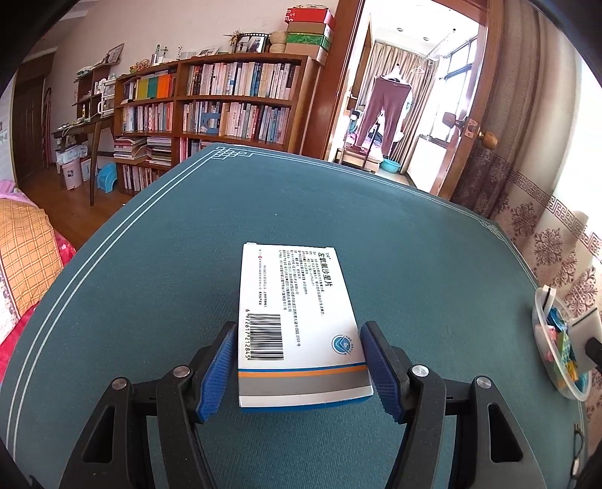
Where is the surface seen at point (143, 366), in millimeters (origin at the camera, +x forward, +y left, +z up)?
(118, 107, -69)

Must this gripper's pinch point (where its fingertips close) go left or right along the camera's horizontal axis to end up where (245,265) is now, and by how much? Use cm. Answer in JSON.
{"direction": "left", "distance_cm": 3.4}

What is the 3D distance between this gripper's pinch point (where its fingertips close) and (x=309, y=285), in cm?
2.3

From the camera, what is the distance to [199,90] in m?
1.017

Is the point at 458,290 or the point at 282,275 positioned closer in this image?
the point at 282,275

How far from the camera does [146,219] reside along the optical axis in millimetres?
227

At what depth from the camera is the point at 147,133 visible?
120.5cm

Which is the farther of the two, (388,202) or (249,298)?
(388,202)

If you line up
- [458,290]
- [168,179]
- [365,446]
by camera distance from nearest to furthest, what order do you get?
[365,446], [458,290], [168,179]

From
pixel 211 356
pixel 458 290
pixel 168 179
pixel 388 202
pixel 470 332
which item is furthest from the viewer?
pixel 388 202

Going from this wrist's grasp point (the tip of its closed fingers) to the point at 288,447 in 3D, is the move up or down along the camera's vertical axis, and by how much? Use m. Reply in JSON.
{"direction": "down", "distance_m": 0.072}

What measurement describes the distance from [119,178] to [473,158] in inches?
99.13

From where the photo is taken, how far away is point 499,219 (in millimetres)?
627

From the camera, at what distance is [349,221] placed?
29.6cm

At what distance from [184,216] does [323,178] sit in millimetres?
246

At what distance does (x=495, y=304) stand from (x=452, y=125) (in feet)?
1.814

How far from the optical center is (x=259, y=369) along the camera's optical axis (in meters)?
0.095

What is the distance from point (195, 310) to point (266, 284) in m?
0.075

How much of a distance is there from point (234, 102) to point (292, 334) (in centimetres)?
137.6

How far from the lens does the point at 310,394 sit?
0.092 meters

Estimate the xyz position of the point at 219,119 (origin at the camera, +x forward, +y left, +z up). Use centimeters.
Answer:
(110.9, 49.0, 85.3)

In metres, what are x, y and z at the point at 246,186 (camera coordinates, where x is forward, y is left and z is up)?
(0.318, 0.082, 0.114)

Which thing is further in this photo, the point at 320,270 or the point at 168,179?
the point at 168,179

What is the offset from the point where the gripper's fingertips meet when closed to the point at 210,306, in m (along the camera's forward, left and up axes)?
(0.037, 0.071, 0.002)

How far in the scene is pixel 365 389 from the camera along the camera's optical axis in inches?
3.77

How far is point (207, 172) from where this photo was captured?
0.338 metres

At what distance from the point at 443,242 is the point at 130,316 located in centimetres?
40.5
